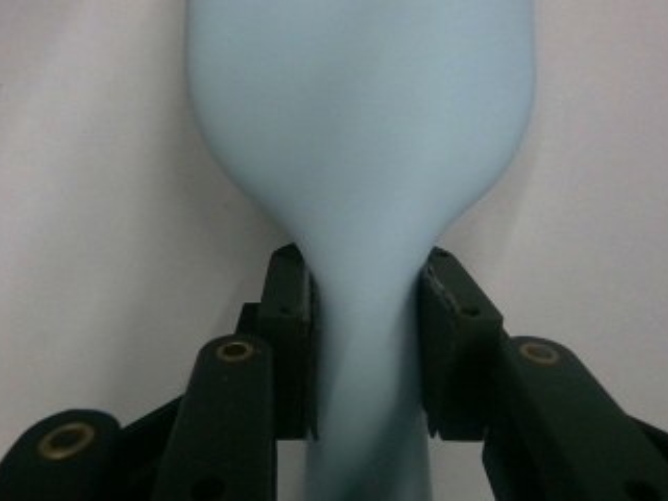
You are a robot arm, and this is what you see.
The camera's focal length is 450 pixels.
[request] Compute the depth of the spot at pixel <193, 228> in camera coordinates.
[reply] ~122 millimeters
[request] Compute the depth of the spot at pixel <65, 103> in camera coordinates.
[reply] ~128 millimeters
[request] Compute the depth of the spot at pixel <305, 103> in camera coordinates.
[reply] ~71 millimeters
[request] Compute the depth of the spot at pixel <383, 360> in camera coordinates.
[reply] ~79 millimeters
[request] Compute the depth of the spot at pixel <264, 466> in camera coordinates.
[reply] ~48 millimeters
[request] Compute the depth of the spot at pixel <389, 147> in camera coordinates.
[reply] ~72 millimeters
